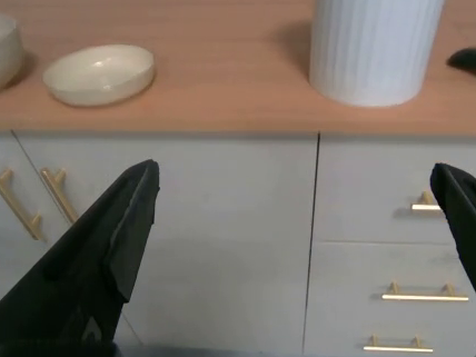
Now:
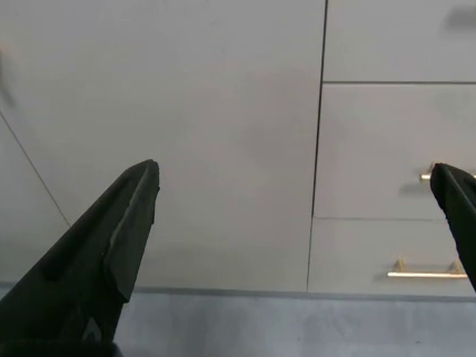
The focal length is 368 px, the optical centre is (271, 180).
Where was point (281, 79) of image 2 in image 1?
[287, 226]
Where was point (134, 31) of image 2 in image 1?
[187, 203]
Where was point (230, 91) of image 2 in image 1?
[251, 231]
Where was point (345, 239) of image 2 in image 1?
[336, 309]
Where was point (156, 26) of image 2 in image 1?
[202, 201]
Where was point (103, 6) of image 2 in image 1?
[168, 192]
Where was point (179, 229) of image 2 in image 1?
[208, 300]
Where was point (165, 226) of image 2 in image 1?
[196, 298]
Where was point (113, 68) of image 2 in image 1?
[170, 219]
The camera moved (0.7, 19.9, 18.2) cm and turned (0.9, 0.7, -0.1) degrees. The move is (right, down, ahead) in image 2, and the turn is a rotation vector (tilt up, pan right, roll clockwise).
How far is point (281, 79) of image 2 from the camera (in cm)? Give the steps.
Same point in image 1: (287, 226)
Lens distortion: small
Corrected for the turn = (287, 226) rotated by (-0.9, -0.7, 0.1) degrees = (282, 232)
Disparity in y = 232 − 79 = 153 px
Pixels from centre = 232 − 180 = 52 px
Depth = (focal length × move down − pixels from centre × move ahead) ÷ disparity = (368 × 19.9 − 52 × 18.2) ÷ 153 = (7323.2 − 946.4) ÷ 153 = 6376.8 ÷ 153 = 41.7 cm
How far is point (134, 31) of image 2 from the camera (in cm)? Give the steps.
Same point in image 1: (187, 203)
Lens distortion: small
Corrected for the turn = (187, 203) rotated by (-0.9, -0.7, 0.1) degrees = (182, 209)
Disparity in y = 209 − 31 = 178 px
Pixels from centre = 209 − 180 = 29 px
Depth = (focal length × move down − pixels from centre × move ahead) ÷ disparity = (368 × 19.9 − 29 × 18.2) ÷ 178 = (7323.2 − 527.8) ÷ 178 = 6795.4 ÷ 178 = 38.2 cm
